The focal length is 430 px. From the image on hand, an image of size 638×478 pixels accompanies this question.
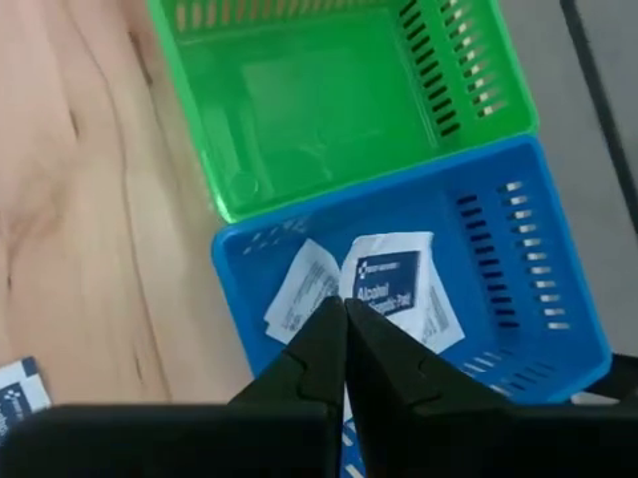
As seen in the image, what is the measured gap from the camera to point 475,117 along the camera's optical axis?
0.221m

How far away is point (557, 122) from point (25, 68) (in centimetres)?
165.2

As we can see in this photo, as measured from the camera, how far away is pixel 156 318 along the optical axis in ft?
0.611

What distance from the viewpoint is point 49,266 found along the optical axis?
0.174 m

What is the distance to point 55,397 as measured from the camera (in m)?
0.169

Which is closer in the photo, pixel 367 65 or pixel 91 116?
pixel 91 116

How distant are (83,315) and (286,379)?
0.479 ft

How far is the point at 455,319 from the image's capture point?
0.233m

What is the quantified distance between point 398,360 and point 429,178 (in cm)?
12.3

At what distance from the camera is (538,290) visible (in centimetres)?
21.4

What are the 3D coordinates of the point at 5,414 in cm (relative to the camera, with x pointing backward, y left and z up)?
(-16.2, 12.2, -6.9)

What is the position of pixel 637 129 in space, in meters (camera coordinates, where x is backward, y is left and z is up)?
(-1.634, -1.174, 0.405)

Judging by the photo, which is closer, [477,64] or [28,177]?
[28,177]

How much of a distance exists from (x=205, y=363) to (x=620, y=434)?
0.176 metres

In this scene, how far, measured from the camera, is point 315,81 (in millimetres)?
225

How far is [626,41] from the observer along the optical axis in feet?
5.517

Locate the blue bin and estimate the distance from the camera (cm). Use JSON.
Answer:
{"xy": [501, 267], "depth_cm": 22.6}

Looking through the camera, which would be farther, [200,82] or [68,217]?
[200,82]
